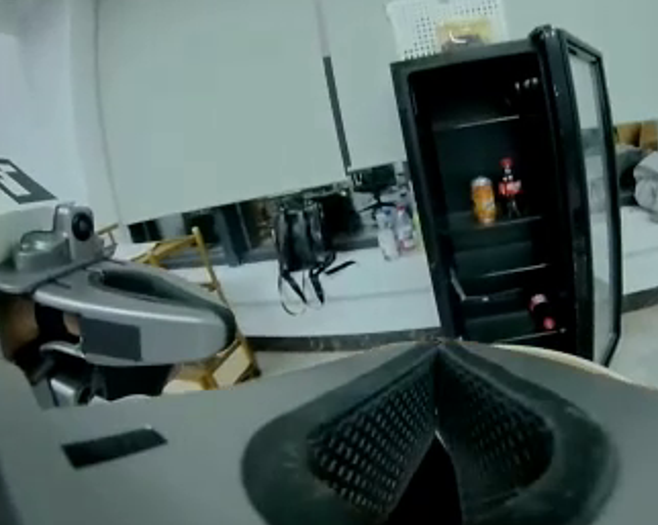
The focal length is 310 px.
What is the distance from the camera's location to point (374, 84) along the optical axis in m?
1.14

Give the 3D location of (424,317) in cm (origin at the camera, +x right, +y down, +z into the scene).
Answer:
(37.3, 23.6, 124.9)

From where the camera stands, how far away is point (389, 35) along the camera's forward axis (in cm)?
102.9

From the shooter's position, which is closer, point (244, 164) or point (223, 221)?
point (244, 164)

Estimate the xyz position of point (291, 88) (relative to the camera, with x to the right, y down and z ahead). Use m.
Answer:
(-0.209, -0.753, 1.290)

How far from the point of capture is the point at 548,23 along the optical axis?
0.74 meters

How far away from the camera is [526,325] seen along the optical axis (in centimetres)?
83.9

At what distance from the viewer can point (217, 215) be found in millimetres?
1813

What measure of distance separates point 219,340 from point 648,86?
1.55 m

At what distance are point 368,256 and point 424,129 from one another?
81.0 centimetres

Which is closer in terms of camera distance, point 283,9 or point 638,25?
point 638,25

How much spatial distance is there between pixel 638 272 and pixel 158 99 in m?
2.54

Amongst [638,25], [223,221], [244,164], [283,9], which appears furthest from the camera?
[223,221]

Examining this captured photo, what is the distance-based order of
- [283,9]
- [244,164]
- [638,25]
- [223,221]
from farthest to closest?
[223,221], [244,164], [283,9], [638,25]

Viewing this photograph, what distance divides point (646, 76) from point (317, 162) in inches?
59.14

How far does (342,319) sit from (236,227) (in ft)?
2.85

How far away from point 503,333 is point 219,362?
110.5 cm

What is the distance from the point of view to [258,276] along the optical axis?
1644 millimetres

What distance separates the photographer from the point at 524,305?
0.88 metres

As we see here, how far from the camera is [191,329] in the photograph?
170mm

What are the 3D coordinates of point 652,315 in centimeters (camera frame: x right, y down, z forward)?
(122.9, 30.7, 81.6)

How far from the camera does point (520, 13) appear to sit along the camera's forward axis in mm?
775

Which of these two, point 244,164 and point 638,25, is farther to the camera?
point 244,164
